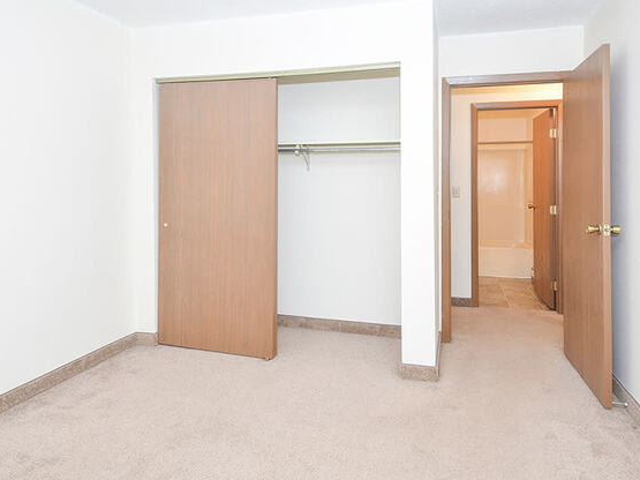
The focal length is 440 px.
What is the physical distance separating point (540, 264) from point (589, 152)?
2.70 meters

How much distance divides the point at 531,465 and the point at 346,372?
122 centimetres

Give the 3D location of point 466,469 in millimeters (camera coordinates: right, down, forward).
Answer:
(593, 925, 1742)

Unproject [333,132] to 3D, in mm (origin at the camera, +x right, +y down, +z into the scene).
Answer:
(116, -881, 3565)

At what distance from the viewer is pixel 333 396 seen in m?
2.43

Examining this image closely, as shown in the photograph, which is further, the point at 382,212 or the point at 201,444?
the point at 382,212

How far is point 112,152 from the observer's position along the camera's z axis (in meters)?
3.06

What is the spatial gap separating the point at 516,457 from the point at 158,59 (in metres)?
3.24

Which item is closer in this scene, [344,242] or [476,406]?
[476,406]

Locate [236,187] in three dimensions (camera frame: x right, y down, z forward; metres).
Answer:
(-0.57, -0.36, 3.01)

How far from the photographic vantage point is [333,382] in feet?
8.55

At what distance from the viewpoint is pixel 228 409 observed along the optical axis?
7.52ft

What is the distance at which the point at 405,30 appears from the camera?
8.51ft

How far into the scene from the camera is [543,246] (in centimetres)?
464

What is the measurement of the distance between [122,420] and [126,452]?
309 mm

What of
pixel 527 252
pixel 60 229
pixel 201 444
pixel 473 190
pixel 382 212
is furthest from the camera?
pixel 527 252

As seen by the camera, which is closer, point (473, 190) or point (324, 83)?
point (324, 83)

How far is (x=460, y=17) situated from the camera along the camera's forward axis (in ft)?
9.51

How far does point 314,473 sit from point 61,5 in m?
2.87

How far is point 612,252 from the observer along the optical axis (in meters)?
2.42

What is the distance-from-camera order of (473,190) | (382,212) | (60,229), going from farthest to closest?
(473,190)
(382,212)
(60,229)

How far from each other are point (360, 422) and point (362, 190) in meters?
1.88

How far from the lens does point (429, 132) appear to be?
257cm
